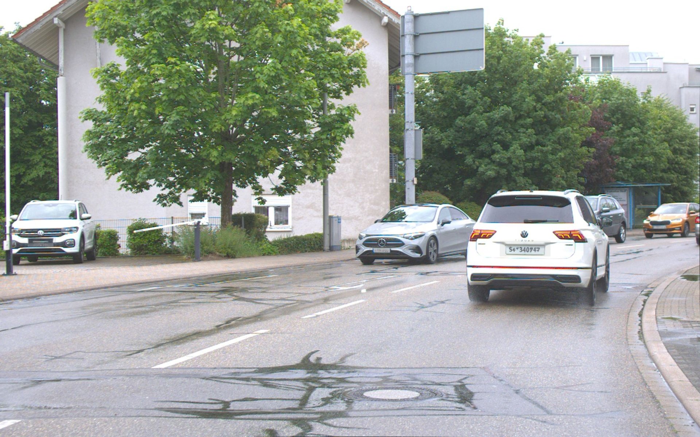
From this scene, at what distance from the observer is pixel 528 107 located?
167 feet

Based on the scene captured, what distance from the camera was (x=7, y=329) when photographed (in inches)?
572

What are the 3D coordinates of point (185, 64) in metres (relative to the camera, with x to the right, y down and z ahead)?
(-4.10, -3.75, 31.55)

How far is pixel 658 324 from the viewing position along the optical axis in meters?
15.2

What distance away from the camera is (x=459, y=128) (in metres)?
50.7

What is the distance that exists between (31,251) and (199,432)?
22373 mm

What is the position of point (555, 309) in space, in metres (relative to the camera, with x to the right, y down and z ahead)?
(2.84, 1.29, 17.07)

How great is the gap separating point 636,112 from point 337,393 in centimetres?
5689

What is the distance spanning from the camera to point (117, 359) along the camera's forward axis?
469 inches

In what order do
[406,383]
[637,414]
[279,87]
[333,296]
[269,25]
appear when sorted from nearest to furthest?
[637,414], [406,383], [333,296], [279,87], [269,25]

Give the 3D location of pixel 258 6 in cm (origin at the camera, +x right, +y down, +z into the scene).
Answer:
(-238, -550, 3329)

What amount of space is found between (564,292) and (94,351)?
7.62 meters

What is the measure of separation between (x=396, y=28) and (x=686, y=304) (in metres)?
28.7

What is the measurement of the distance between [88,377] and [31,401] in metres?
1.21

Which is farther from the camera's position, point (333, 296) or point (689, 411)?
point (333, 296)

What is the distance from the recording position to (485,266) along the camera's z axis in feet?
56.0

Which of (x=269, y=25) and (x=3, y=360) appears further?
(x=269, y=25)

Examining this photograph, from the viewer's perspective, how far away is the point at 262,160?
107 feet

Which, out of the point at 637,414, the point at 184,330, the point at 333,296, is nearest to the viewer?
the point at 637,414

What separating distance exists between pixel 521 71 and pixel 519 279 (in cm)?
3490

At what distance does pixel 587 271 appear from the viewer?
1648 centimetres

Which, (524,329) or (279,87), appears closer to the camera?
(524,329)

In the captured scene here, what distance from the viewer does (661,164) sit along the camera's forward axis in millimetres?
64694
